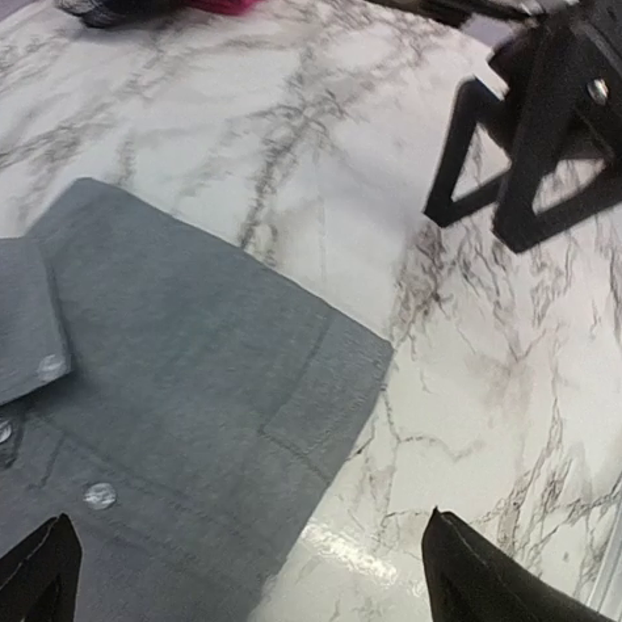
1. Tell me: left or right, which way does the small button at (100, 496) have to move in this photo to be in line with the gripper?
Right.
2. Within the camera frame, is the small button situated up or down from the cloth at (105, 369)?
Down.
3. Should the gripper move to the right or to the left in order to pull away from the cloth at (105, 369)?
Right.
